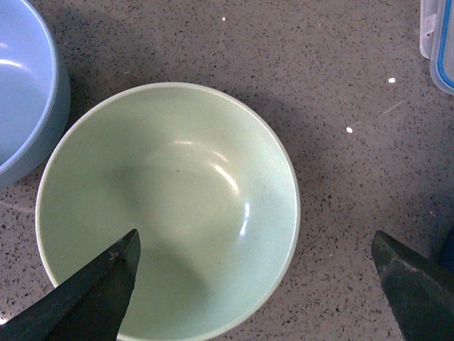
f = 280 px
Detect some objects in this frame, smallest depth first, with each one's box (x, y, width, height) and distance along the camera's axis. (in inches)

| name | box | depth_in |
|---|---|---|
| light green bowl | [36, 83, 264, 258] | 7.9 |
| light blue bowl | [0, 0, 70, 188] | 8.0 |

